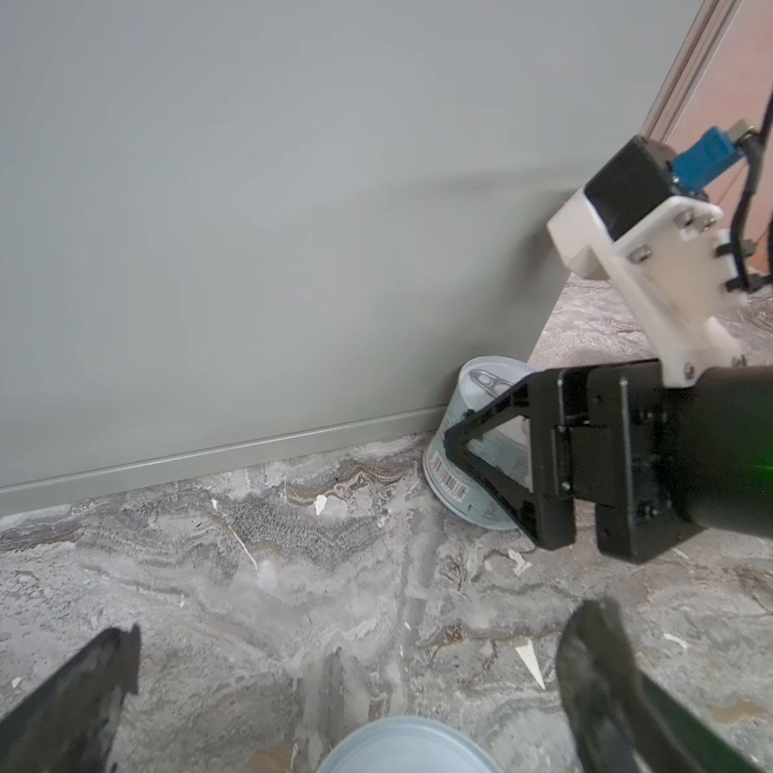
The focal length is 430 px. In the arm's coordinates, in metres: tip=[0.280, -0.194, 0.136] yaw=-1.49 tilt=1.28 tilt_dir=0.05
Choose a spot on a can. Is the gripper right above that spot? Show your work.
Can: pixel (489, 374)
Spot straight below the gripper: (312, 762)
Error right in the picture ≈ 0.096 m
Error up in the picture ≈ 0.161 m
Picture right, in the arm's axes = (cos(yaw), sin(yaw)) = (cos(-1.49), sin(-1.49)) = (0.081, -0.997)
Picture up, in the arm's axes = (-sin(yaw), cos(yaw)) = (0.997, 0.081)
Move = error right × picture right + error up × picture up = 0.096 × (0.081, -0.997) + 0.161 × (0.997, 0.081) = (0.168, -0.083) m
Target = tip + move = (0.280, -0.194) + (0.168, -0.083) = (0.448, -0.277) m
Distance to move = √(0.168² + (-0.083)²) = 0.187 m
Lined up (within 0.02 m)? 0.187 ≥ 0.02, so no
